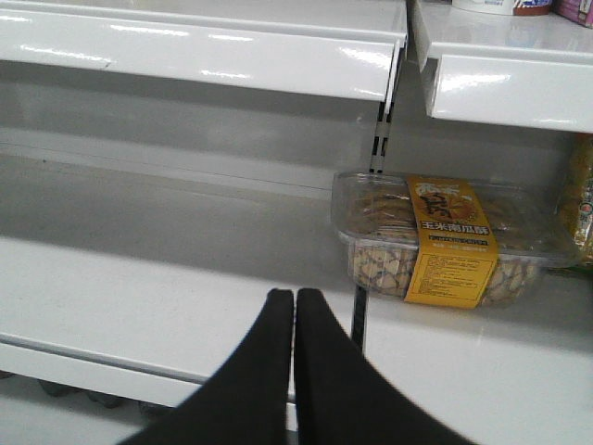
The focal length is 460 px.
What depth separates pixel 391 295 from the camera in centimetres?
49.7

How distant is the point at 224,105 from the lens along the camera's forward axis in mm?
646

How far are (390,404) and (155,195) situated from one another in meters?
0.656

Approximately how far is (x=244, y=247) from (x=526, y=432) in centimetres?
35.1

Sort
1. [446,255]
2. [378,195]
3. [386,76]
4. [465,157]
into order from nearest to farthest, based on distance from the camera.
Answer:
[386,76] → [446,255] → [378,195] → [465,157]

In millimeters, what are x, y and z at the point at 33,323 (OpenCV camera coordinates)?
(-260, 113, 455)

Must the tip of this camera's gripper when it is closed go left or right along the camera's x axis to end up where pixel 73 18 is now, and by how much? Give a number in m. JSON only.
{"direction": "left", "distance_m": 0.126}

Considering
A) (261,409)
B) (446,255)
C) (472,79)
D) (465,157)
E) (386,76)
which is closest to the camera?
(261,409)

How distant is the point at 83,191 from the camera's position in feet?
2.253

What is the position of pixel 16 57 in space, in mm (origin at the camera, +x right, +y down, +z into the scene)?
(-164, -89, 269)

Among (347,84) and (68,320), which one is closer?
(347,84)

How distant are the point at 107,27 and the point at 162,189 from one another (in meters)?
0.460

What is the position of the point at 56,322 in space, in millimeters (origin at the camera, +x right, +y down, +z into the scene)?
(-238, 113, 458)

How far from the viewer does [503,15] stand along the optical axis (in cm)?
30.7

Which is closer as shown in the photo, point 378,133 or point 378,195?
point 378,195

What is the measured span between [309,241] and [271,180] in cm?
14.0

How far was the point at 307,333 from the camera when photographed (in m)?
0.093

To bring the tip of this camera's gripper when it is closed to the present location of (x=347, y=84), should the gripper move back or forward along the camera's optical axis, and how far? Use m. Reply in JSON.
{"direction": "forward", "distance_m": 0.119}

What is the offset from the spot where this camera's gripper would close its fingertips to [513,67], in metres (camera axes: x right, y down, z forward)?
(0.096, -0.093, 0.084)

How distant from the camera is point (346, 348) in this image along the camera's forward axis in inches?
3.44

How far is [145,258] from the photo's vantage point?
0.552 metres

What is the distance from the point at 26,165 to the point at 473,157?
68.9 cm

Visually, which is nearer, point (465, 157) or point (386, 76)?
point (386, 76)

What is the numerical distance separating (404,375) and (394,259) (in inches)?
4.31

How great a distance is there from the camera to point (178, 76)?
0.835ft

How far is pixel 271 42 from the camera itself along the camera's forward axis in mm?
242

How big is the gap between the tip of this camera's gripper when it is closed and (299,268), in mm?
429
